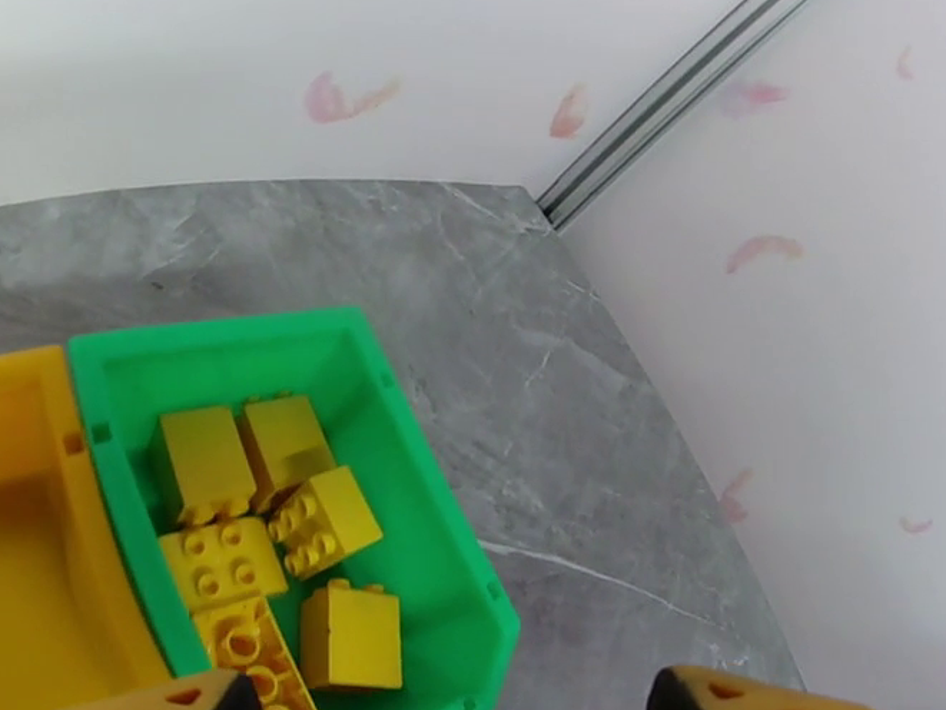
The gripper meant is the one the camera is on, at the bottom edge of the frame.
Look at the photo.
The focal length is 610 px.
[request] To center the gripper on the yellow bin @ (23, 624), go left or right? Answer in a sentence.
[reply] In this image, the yellow bin @ (23, 624) sits on the gripper's left.
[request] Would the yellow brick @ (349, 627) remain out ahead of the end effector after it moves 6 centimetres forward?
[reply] yes
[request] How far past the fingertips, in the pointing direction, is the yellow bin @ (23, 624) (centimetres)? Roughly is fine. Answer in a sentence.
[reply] In the gripper's forward direction, the gap from the tips to the yellow bin @ (23, 624) measures 5 centimetres.
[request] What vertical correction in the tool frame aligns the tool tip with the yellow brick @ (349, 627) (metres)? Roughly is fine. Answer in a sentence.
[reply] The gripper's vertical error to the yellow brick @ (349, 627), expressed in its own frame, is 0.09 metres down.
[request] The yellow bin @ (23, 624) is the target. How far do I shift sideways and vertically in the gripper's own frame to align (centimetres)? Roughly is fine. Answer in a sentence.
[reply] To center the yellow bin @ (23, 624) on the tool axis, the gripper moves 16 centimetres left and 6 centimetres down.
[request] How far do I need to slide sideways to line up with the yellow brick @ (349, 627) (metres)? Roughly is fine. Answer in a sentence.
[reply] With respect to the gripper tips, the lateral displacement of the yellow brick @ (349, 627) is 0.04 metres left.
